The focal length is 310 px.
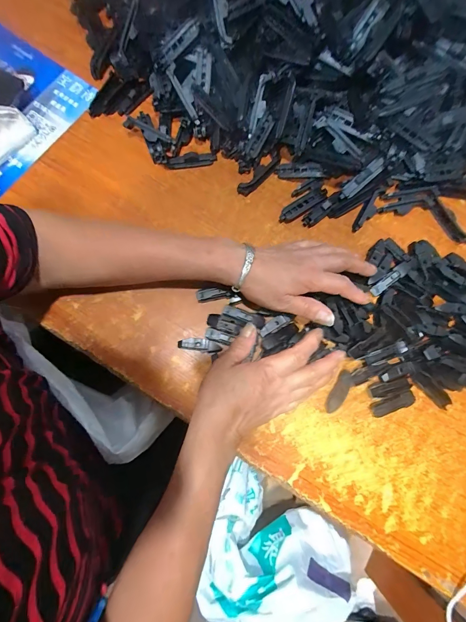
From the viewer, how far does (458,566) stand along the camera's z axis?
1.153ft

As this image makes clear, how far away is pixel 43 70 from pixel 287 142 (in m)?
0.385

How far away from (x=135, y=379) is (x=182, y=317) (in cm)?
9.2

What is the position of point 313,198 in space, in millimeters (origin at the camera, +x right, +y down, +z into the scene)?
(106, -149, 416)

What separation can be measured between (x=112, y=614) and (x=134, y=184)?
0.451 metres

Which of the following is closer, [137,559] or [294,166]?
[137,559]

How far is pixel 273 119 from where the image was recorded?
1.297 ft

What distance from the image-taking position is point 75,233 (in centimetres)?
30.7

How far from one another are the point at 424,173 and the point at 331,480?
405 millimetres

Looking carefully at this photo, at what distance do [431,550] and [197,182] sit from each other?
20.17 inches

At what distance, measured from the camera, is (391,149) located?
387 mm

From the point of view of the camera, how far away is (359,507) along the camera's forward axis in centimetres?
35.6

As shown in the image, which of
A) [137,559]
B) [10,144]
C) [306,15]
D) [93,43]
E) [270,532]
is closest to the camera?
[137,559]

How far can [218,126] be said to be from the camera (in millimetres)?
410

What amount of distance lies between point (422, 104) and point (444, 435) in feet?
1.271

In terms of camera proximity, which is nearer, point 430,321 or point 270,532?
point 430,321

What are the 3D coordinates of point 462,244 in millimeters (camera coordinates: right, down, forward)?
(305, -89, 429)

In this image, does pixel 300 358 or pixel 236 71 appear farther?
pixel 236 71

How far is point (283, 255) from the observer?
35.5cm

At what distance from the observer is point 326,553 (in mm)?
772

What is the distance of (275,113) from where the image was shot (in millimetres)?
390

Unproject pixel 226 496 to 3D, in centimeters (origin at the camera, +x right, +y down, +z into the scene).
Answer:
(-1.8, 42.8, 73.2)

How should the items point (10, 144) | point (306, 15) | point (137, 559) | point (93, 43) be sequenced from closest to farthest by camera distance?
point (137, 559) < point (306, 15) < point (10, 144) < point (93, 43)
